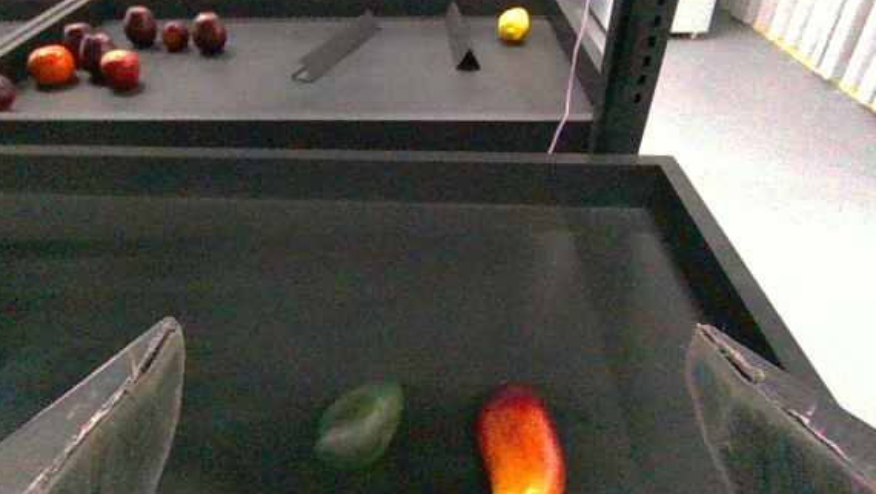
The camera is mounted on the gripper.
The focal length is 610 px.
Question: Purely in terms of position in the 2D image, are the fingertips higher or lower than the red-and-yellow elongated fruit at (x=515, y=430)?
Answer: higher

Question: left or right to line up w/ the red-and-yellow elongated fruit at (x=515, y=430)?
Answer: right

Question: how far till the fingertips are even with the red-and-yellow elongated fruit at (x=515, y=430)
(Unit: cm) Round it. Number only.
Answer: 26

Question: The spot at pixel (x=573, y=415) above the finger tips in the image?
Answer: no

